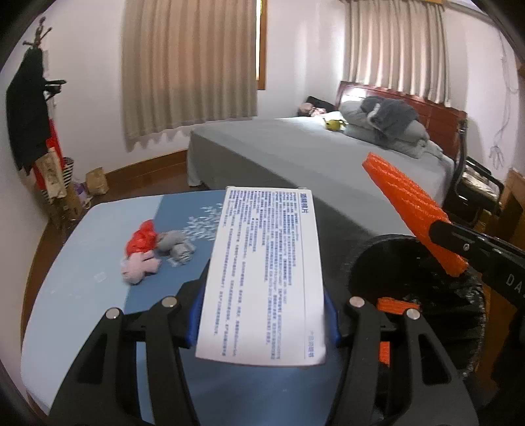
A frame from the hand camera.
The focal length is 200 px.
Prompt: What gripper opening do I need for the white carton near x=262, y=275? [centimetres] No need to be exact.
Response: 5

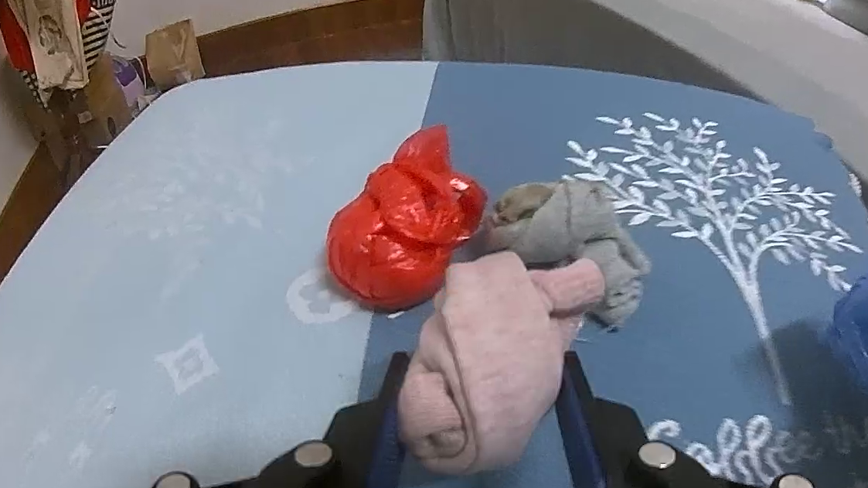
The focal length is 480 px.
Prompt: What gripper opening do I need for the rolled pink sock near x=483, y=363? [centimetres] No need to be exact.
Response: 3

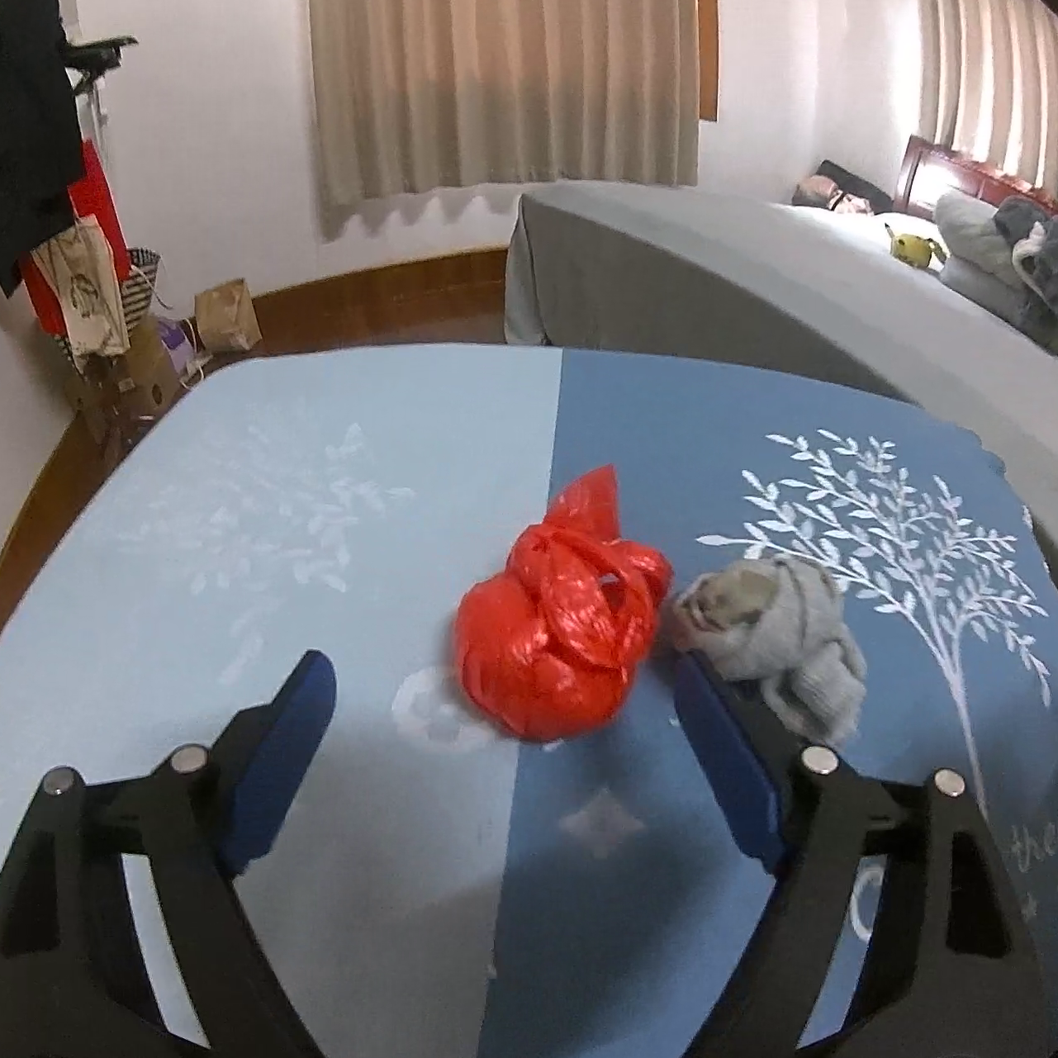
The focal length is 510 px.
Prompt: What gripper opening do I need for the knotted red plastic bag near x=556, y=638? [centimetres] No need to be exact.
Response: 7

